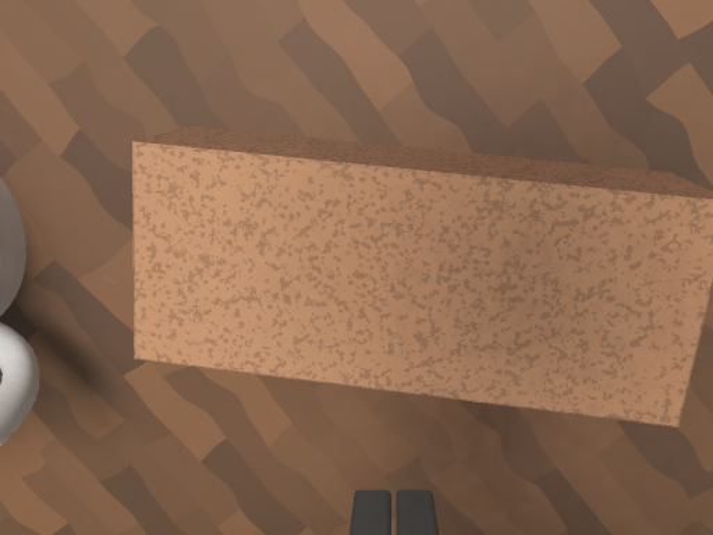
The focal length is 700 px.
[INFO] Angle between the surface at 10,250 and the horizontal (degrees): 86°
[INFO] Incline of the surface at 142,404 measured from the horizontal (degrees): 0°
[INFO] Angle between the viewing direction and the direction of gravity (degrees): 17°
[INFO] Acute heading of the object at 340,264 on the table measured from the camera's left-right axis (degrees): 5°
